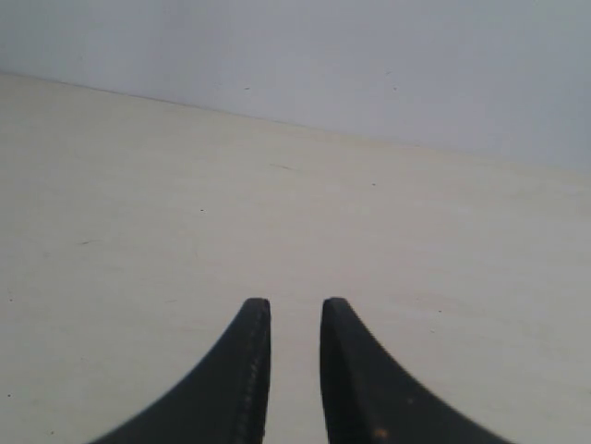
Q: Say how much deeper pixel [403, 141] sits than pixel [443, 219].
A: 17.0 centimeters
Q: What depth does the camera see pixel [307, 376] at?
A: 32.7 centimeters
Q: So how far away from us is pixel [546, 270] in this picture?
A: 48.5 centimeters
Q: farther from camera: pixel [534, 67] than pixel [34, 299]?
A: yes
Q: camera to pixel [228, 234] distance pls
A: 45.1 centimeters
Q: How far is pixel [546, 270] to pixel [443, 219]?
A: 11.6 centimeters
